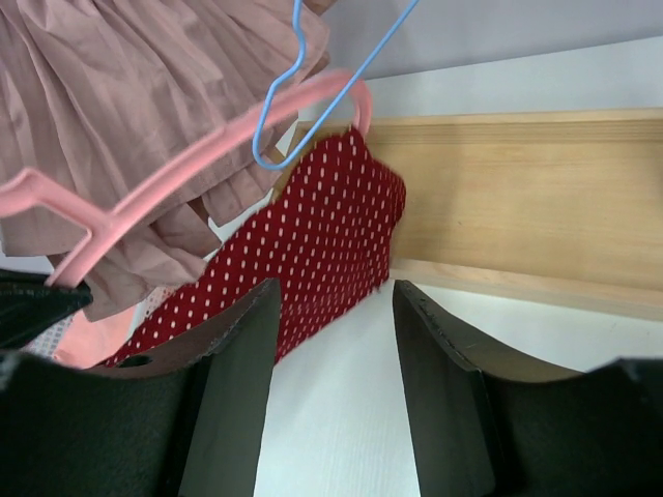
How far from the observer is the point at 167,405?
60 mm

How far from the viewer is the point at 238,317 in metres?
0.102

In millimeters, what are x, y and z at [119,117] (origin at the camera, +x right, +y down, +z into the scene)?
(-167, -104, 311)

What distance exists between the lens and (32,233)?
0.284 metres

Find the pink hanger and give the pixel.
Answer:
(198, 165)

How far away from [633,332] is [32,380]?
542mm

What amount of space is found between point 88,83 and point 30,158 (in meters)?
0.069

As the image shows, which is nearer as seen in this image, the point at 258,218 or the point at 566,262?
the point at 258,218

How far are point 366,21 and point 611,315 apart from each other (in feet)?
1.753

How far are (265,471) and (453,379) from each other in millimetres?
553

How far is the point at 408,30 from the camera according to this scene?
62.9 centimetres

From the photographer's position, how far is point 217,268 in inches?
13.09

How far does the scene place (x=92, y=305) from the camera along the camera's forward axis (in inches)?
13.79

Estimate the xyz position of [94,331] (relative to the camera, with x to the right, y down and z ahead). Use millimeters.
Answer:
(-420, 140, 703)

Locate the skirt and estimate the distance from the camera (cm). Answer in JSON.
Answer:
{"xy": [320, 232], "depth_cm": 37.0}

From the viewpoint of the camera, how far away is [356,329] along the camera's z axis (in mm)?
572

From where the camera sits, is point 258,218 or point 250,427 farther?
point 258,218

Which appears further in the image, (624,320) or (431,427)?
(624,320)

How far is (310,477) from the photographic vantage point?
1.692ft

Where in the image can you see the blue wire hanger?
(301,50)
